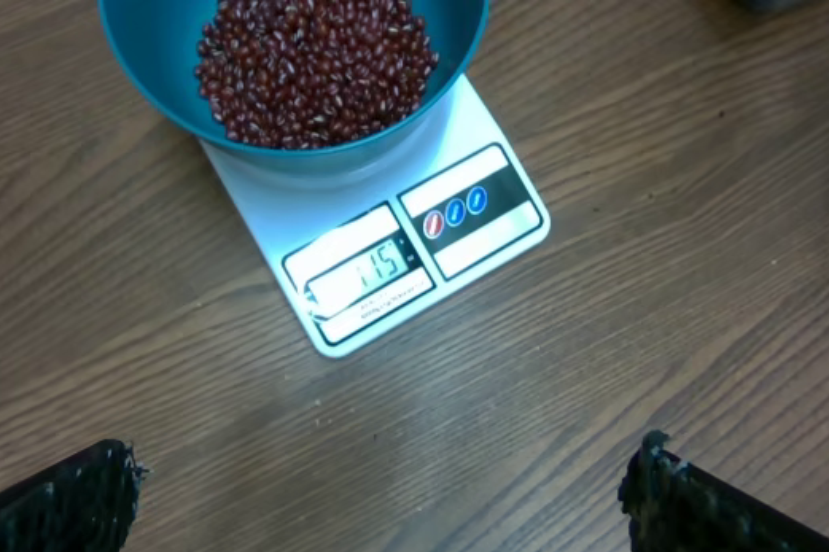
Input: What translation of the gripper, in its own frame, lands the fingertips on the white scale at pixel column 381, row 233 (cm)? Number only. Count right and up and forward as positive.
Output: (-0.4, -2.7, 20.1)
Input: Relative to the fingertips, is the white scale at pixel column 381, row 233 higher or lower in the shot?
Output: higher
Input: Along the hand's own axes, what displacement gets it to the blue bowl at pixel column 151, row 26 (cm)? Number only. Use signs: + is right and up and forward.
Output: (-11.4, 7.7, 20.5)
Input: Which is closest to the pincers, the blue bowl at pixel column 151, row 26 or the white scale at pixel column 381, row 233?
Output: white scale
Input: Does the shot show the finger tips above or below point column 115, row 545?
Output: above
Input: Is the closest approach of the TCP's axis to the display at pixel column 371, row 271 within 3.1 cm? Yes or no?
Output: no
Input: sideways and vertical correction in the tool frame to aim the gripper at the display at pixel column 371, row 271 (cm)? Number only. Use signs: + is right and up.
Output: (-0.9, -4.5)
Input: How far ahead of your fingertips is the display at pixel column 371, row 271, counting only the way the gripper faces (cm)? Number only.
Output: 19.0
